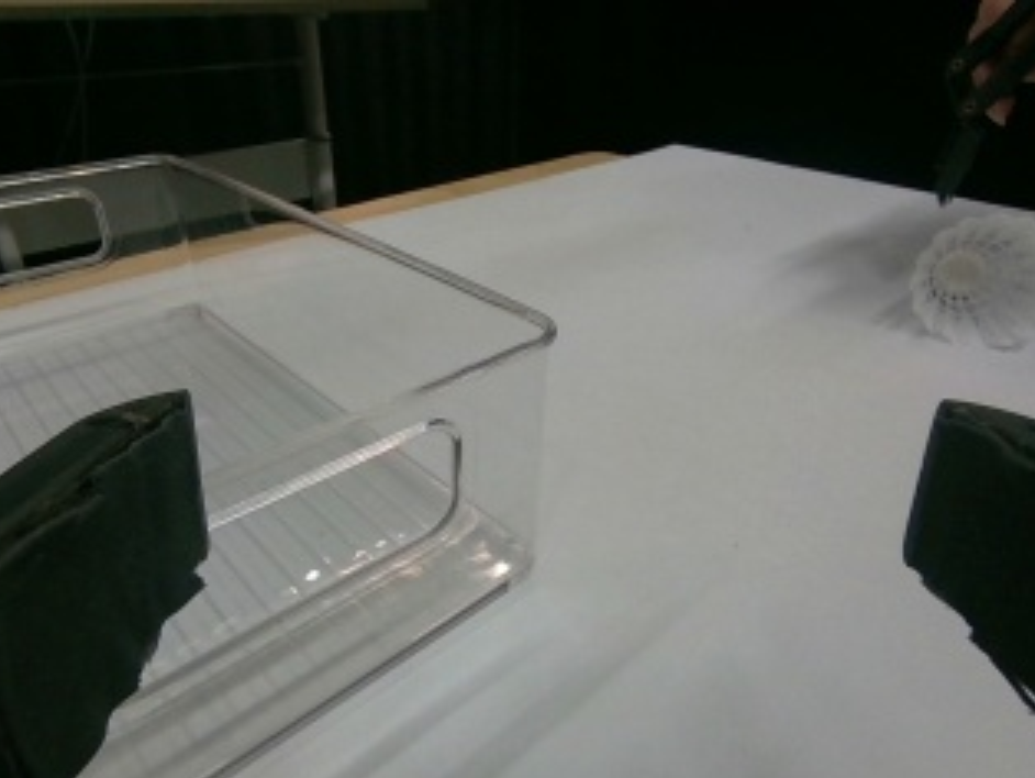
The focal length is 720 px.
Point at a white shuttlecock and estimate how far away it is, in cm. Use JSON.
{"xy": [990, 285], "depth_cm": 35.6}
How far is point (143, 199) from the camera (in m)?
0.34
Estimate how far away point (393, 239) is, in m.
0.47
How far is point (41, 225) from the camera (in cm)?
148.3
